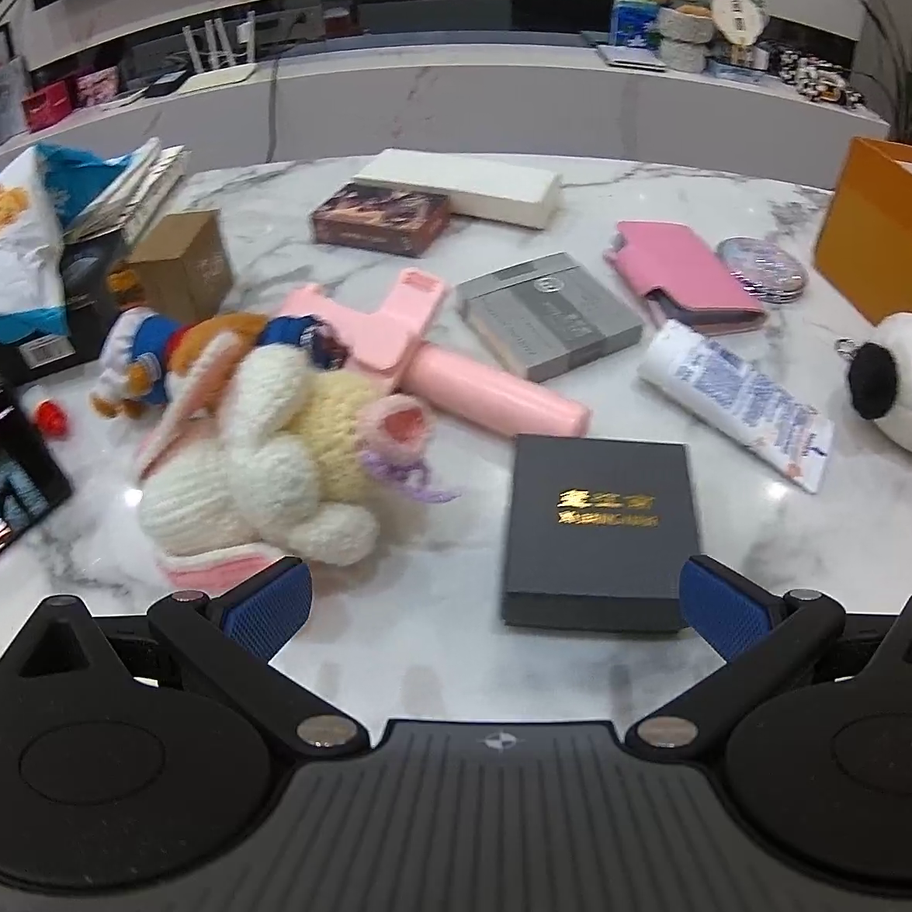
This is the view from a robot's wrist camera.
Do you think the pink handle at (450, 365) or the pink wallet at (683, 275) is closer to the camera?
The pink handle.
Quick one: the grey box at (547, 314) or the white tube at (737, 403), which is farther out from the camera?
The grey box.
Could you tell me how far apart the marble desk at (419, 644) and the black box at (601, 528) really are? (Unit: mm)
83 mm.
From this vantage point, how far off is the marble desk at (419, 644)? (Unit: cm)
21.3 cm.
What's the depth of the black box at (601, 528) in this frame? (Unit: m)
0.208 m.
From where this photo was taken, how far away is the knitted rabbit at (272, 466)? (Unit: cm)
18.3 cm.
